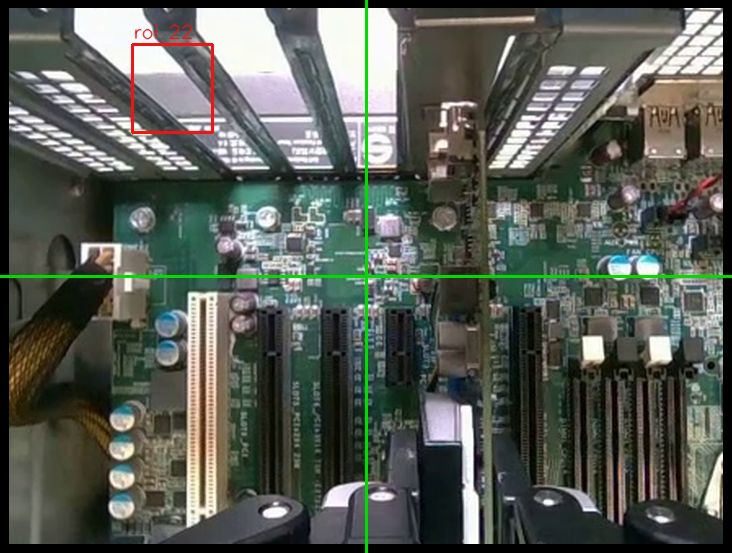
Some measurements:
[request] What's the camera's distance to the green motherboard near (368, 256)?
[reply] Approximately 0.213 m.
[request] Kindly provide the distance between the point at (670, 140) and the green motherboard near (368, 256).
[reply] Approximately 0.102 m.
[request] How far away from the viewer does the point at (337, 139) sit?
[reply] Approximately 0.173 m.
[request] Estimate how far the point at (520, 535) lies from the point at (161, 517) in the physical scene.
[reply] Approximately 0.144 m.
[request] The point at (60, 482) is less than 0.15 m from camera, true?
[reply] No.
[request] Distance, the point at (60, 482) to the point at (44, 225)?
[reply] Approximately 0.077 m.
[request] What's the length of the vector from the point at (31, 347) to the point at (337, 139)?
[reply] Approximately 0.090 m.
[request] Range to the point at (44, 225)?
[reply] Approximately 0.191 m.
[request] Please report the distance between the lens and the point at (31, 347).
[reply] Approximately 0.147 m.
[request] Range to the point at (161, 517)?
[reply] Approximately 0.208 m.
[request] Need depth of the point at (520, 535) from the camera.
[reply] Approximately 0.102 m.
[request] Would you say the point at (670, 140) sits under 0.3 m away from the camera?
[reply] Yes.
